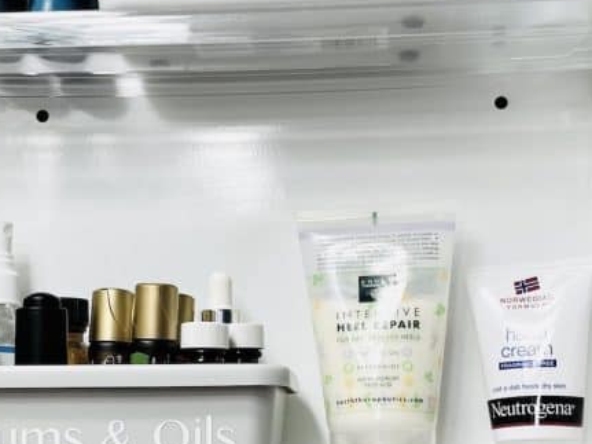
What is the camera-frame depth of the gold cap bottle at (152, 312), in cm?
67.1
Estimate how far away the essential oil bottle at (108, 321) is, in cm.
66.9
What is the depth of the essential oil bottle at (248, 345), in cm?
67.4
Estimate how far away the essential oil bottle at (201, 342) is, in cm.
65.3
